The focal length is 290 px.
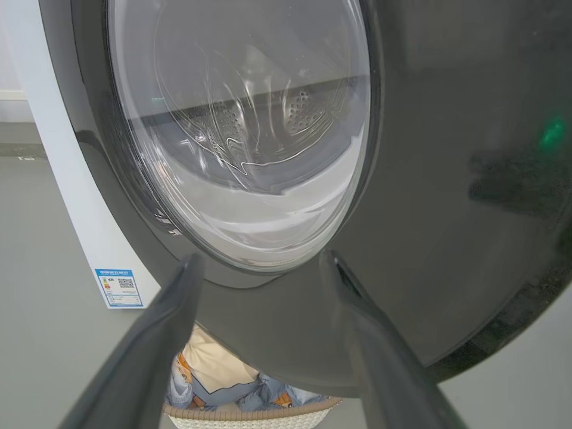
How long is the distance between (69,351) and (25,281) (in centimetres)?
24.1

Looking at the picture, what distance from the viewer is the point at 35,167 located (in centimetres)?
102.6

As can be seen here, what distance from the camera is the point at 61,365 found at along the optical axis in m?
0.47

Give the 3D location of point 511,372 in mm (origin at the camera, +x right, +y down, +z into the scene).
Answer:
(419, 293, 551)

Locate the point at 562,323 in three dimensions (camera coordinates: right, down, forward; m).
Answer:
(0.621, 0.245, 0.662)

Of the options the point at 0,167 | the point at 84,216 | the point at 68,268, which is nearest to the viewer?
the point at 84,216

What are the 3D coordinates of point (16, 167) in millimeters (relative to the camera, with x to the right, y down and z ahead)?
(-1007, -175, 1011)

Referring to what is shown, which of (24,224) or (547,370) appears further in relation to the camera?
(24,224)

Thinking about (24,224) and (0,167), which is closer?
(24,224)

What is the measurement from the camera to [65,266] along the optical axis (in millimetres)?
651

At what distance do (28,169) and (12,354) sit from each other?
824 mm

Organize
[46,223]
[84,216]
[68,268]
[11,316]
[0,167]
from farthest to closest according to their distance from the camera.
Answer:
[0,167] > [46,223] > [68,268] > [11,316] > [84,216]

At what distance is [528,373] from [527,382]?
2.6 centimetres

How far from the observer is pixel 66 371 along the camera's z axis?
464mm

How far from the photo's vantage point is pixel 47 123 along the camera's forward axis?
344mm

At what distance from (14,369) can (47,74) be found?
0.48m

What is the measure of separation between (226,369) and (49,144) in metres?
0.39

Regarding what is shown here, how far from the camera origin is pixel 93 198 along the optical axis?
409mm

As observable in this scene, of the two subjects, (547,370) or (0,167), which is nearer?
(547,370)

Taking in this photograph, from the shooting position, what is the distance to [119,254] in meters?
0.47

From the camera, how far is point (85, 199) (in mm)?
410

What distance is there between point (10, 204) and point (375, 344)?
45.27 inches

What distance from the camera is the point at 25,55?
30.0cm
